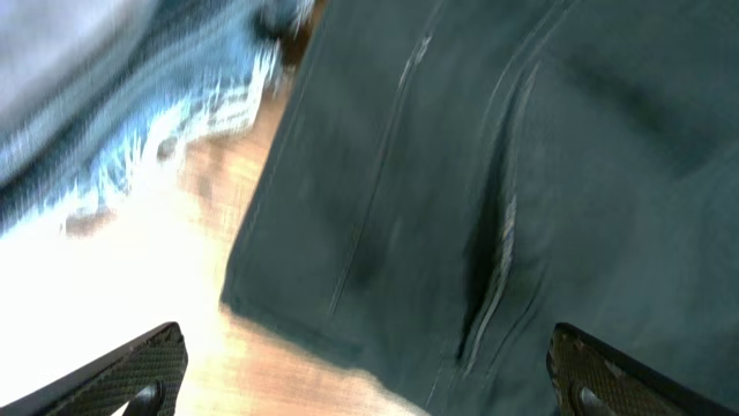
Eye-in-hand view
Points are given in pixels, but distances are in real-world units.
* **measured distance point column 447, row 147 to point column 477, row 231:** 45 mm.
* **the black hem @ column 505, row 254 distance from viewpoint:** 191 mm.
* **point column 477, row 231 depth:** 187 mm.
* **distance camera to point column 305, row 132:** 162 mm.
